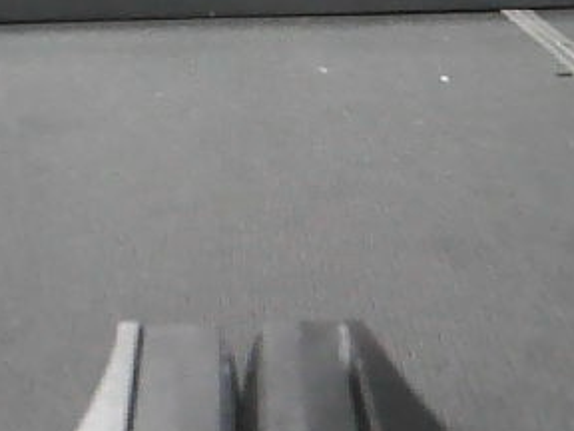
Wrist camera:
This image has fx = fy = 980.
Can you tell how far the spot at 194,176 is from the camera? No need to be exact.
about 580 millimeters
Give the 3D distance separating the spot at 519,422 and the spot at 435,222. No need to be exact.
about 167 millimeters
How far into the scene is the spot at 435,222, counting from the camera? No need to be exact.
about 519 millimeters
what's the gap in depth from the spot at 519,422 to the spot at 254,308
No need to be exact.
about 75 millimeters
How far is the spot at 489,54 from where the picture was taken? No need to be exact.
about 790 millimeters
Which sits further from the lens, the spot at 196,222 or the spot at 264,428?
the spot at 196,222
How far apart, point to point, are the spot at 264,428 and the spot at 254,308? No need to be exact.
about 347 millimeters
